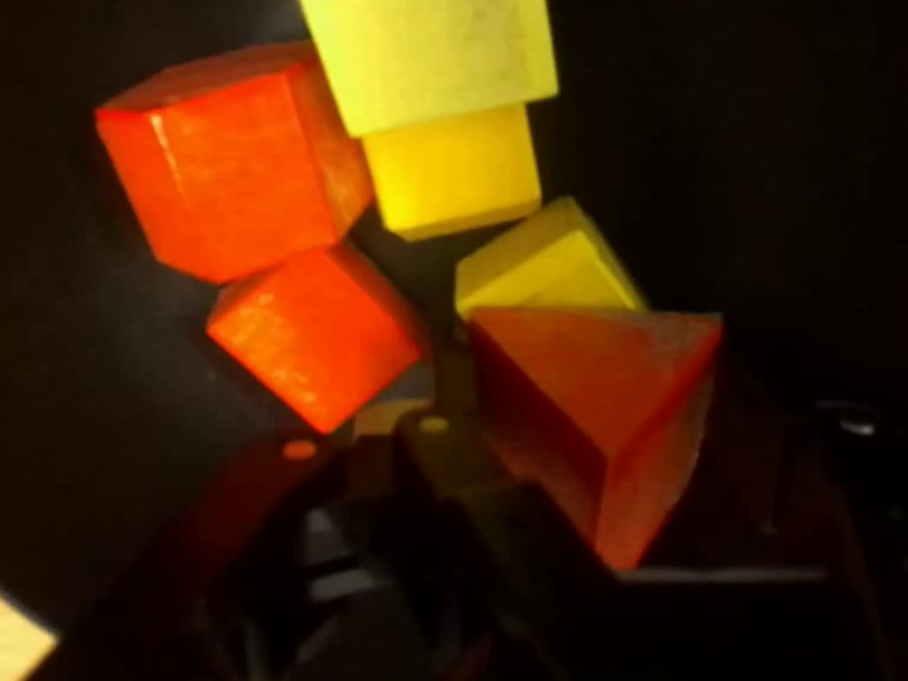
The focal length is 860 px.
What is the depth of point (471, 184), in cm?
14.7
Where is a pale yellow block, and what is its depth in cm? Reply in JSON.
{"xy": [432, 35], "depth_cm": 12.4}
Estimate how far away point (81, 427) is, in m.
0.167
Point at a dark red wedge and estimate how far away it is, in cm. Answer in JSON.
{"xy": [615, 389], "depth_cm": 13.4}
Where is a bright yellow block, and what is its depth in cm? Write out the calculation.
Position in the image: (456, 177)
Opposite edges: (375, 190), (534, 158)
Span in pixels = √((534 − 375)² + (190 − 158)²) = 162 px
True span ≈ 2.7 cm
Distance = focal length × true span ÷ span in pixels = 860 × 2.7 ÷ 162 = 14.3 cm
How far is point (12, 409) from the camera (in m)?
0.154
